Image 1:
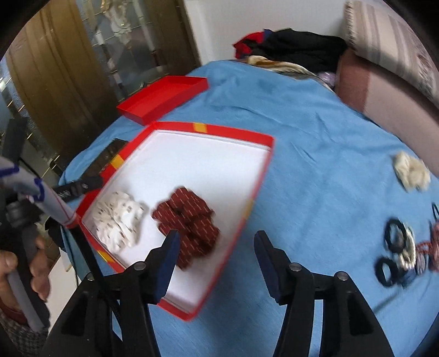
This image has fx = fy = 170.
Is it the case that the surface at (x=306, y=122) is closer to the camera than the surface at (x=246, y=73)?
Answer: yes
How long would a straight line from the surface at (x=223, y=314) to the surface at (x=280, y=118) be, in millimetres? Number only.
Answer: 350
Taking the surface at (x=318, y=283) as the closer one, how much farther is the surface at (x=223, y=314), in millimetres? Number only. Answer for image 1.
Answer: 84
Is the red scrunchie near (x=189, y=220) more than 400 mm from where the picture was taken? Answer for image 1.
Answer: no
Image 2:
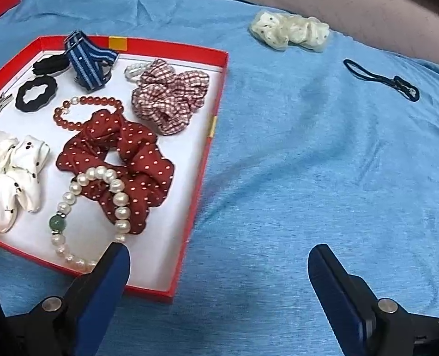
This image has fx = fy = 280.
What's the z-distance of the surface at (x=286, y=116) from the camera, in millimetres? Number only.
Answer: 294
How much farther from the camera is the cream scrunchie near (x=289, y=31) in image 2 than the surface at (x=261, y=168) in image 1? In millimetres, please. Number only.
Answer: 132
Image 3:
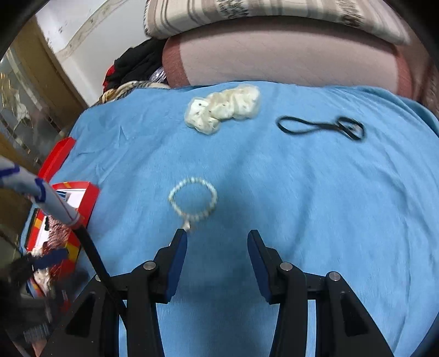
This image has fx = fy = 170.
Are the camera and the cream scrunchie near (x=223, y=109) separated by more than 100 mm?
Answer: yes
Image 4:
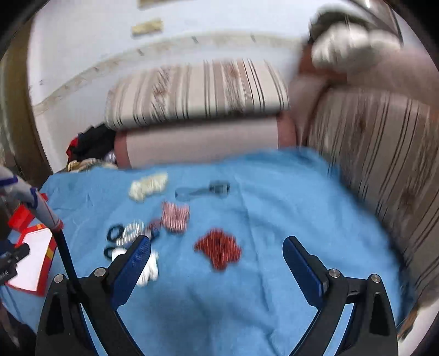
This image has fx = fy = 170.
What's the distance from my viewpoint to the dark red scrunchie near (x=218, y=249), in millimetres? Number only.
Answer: 299
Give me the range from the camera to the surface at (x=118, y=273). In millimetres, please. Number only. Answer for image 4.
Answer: 66
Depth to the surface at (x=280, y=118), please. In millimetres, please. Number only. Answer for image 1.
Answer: 310
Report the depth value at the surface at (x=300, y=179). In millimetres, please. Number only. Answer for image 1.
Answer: 224
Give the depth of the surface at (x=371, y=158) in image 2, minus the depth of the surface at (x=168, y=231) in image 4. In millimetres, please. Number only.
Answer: -93
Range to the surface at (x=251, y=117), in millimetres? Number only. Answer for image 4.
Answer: 607
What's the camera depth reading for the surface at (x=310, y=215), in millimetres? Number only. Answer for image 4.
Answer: 365
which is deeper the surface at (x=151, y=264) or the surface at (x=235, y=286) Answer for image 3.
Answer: surface at (x=235, y=286)
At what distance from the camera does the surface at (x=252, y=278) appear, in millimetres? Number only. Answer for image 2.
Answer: 187
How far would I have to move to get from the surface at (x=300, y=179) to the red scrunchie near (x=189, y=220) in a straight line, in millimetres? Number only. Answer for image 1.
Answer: 165
